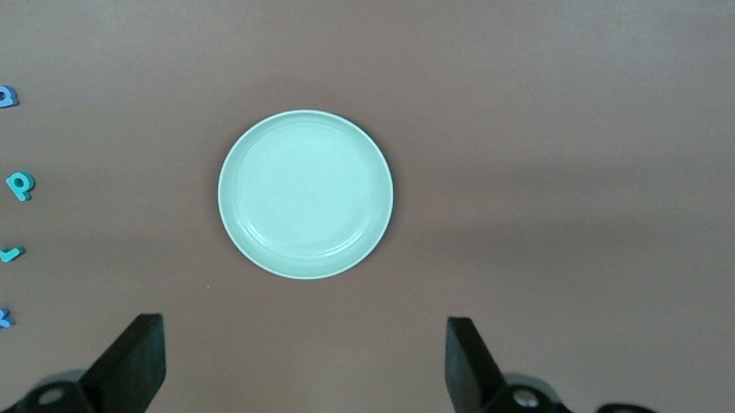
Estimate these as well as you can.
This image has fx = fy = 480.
> Along the gripper's pointing direction, would the plate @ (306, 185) lie beyond a 76 cm advance?
No.
> Sideways, where's the plate compared to the fingertips? Measure in cm.
Left 2.6 cm.
